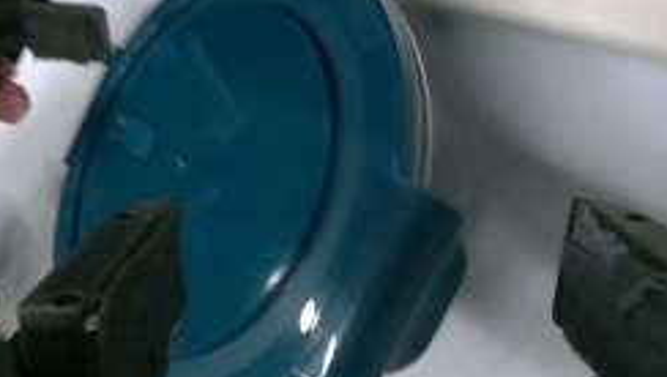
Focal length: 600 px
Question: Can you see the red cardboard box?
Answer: no

